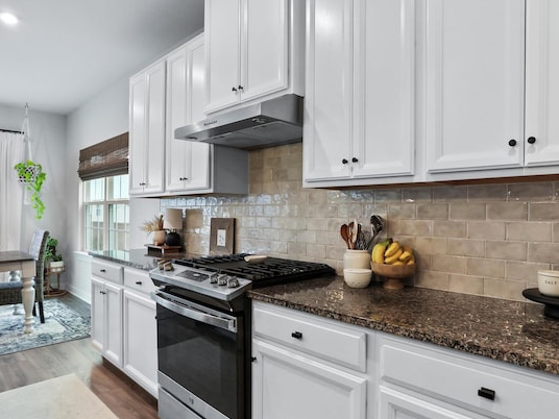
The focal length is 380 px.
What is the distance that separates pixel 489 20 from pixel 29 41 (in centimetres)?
378

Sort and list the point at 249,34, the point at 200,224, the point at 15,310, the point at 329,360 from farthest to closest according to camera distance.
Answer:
the point at 15,310, the point at 200,224, the point at 249,34, the point at 329,360

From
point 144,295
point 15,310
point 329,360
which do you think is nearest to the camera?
point 329,360

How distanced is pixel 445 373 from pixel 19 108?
6582mm

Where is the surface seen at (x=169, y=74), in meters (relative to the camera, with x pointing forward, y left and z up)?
(2.89, 0.84, 1.03)

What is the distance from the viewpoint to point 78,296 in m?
5.51

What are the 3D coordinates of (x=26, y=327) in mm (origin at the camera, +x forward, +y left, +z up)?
(3880, 2593, -1214)

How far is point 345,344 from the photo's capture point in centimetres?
134

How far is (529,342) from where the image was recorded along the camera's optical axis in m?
1.03

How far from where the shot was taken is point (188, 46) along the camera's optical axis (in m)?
2.69

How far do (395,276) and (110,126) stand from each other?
4.19 metres

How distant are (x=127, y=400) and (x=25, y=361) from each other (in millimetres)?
1307

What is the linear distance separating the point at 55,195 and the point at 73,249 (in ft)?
3.11

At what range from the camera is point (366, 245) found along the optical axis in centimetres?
197

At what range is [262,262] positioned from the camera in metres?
2.29

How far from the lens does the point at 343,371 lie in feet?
4.45

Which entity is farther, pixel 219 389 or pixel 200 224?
pixel 200 224

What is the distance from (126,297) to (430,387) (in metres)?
2.22

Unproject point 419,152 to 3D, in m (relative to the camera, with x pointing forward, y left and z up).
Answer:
(1.49, -0.55, 0.22)

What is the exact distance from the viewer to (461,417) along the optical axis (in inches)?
42.2

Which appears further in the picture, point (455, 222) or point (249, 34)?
point (249, 34)

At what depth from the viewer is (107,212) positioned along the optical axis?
5.00 m

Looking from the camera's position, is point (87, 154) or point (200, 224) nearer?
point (200, 224)
